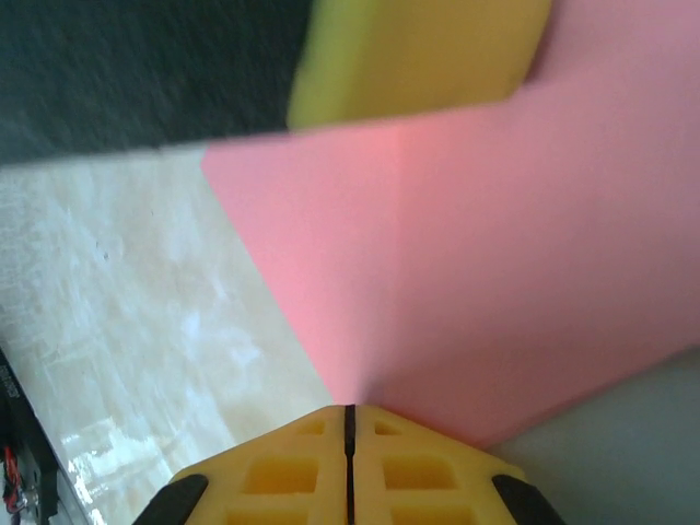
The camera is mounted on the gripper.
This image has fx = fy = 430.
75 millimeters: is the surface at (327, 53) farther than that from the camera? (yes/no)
No.
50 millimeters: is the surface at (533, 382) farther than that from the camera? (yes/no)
Yes.
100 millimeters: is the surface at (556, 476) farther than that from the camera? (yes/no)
No.
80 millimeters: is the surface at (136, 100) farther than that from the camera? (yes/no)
No.
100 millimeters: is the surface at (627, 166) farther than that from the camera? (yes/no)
No.
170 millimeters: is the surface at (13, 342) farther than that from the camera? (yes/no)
Yes.
